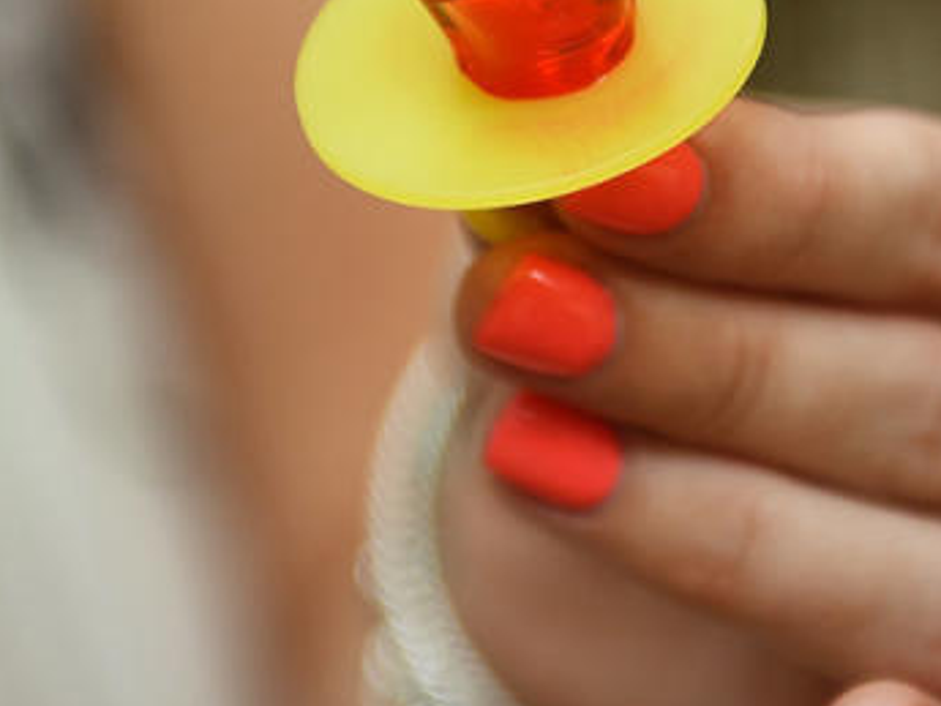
depth of the teal bracelet at (470,701): 0.292 m
